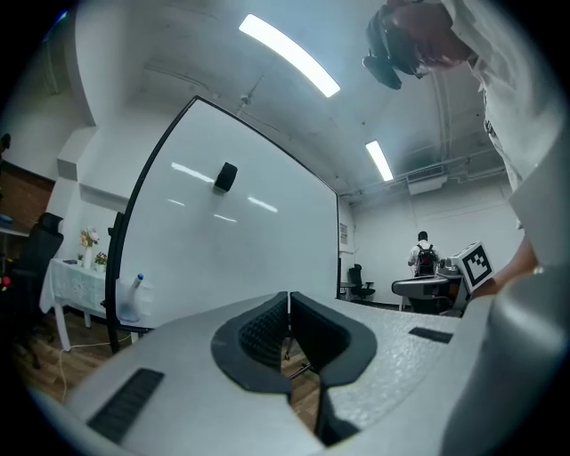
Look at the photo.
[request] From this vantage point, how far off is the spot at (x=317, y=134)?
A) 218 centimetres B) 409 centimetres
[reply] A) 218 centimetres
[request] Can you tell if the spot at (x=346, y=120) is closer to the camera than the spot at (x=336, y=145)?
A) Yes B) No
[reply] A) Yes
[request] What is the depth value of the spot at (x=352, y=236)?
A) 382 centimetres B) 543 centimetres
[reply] A) 382 centimetres
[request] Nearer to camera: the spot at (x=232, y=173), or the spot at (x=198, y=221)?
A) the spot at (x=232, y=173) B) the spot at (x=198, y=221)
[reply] B) the spot at (x=198, y=221)
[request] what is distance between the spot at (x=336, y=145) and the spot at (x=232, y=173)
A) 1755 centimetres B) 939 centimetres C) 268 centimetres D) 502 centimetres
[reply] C) 268 centimetres
